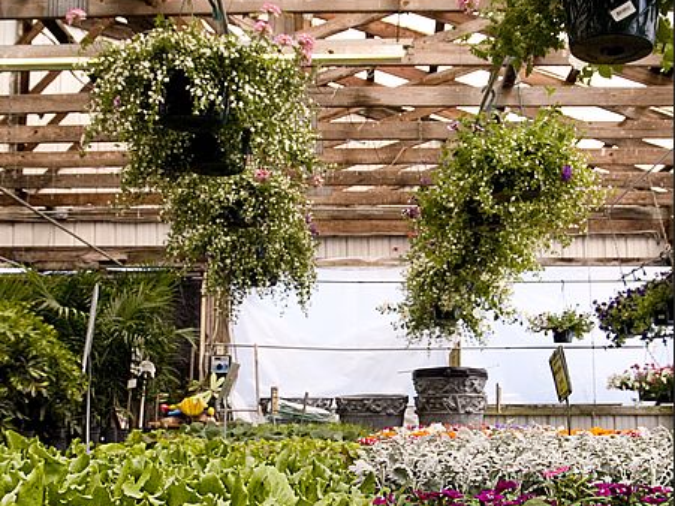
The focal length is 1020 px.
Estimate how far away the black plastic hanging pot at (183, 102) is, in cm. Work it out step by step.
Edges: (159, 107), (228, 107)
Real size ≈ 26.8 cm
Apparent size = 228 − 159 = 69 px
Distance from the camera = focal length × real size / apparent size = 1020 × 26.8 / 69 = 396.2 cm
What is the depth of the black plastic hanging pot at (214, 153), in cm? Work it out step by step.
Edges: (186, 149), (250, 149)
Real size ≈ 27.1 cm
Apparent size = 250 − 186 = 64 px
Distance from the camera = focal length × real size / apparent size = 1020 × 27.1 / 64 = 431.9 cm
